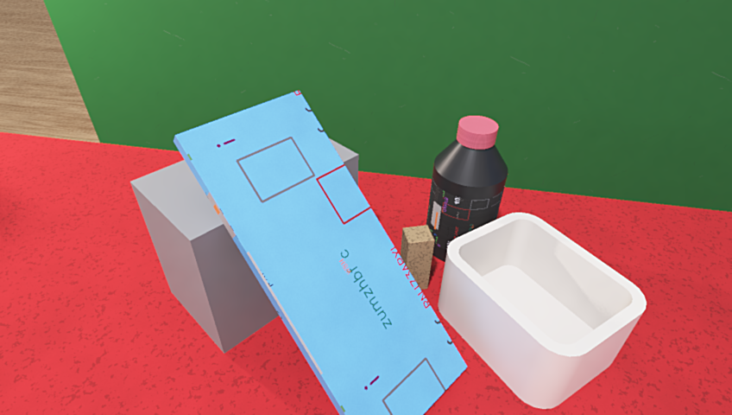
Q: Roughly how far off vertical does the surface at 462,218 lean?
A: 0°
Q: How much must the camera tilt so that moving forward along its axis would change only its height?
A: 52°
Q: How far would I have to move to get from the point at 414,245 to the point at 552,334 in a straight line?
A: 0.122 m
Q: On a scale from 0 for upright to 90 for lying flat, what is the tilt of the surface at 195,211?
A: 90°
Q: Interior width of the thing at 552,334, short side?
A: 0.076 m
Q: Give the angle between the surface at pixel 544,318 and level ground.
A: 0°
